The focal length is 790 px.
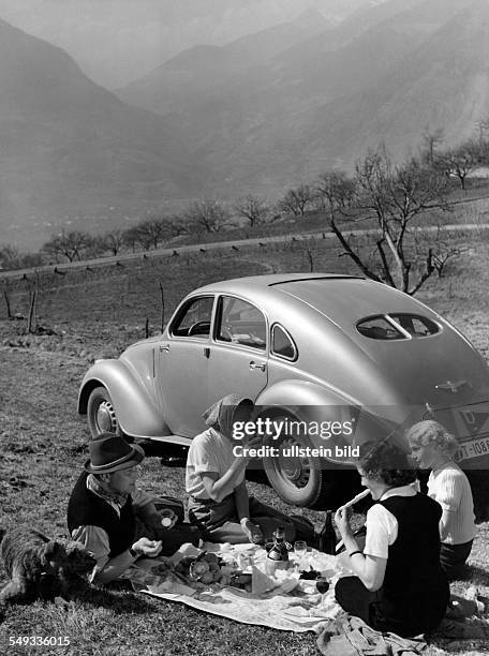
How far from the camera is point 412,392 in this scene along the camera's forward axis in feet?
21.0

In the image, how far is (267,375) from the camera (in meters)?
7.01

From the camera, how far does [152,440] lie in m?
8.53

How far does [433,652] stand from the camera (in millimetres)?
4246

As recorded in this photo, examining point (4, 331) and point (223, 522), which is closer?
point (223, 522)

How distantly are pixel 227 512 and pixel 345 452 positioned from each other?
1.12 meters

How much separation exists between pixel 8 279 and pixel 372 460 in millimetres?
49858

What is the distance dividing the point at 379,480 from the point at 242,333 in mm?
3627

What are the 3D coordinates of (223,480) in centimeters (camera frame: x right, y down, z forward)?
(-15, 111, 577)

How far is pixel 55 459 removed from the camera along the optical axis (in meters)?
8.61

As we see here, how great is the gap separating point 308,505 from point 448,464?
1.95m

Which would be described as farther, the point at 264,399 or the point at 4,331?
the point at 4,331

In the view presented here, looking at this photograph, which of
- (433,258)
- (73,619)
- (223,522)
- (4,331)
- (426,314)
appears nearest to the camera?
(73,619)

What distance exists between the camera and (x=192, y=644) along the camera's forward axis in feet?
14.5

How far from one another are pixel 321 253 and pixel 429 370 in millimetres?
41146

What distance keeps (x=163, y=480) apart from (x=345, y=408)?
2431 millimetres

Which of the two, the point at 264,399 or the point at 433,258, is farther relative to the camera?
the point at 433,258

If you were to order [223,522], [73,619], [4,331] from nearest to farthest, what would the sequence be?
1. [73,619]
2. [223,522]
3. [4,331]

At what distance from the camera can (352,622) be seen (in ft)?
14.4

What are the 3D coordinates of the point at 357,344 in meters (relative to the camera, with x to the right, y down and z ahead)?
(0.94, 0.14, 6.58)

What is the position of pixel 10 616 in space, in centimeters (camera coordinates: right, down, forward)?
(-139, 171, 470)

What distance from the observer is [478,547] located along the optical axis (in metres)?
6.02

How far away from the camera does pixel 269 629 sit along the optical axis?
461 centimetres
